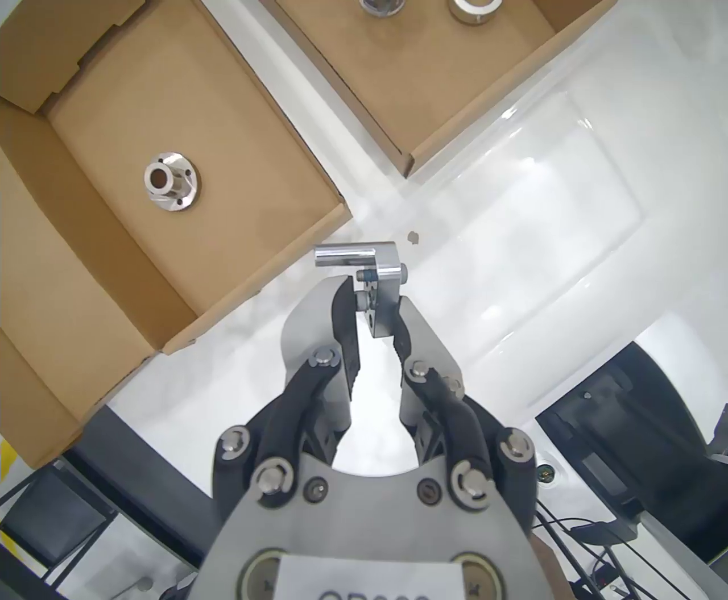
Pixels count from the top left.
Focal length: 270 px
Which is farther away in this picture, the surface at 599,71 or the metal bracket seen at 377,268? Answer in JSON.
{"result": "surface at 599,71"}
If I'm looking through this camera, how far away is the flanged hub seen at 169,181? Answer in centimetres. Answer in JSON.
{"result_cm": 24.3}
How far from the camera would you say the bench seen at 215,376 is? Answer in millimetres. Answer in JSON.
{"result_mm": 311}
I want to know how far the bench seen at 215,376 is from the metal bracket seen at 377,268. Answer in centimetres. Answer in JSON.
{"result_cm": 27.8}
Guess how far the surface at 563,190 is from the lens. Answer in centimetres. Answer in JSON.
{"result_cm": 26.9}
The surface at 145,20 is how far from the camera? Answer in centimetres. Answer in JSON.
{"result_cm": 22.5}
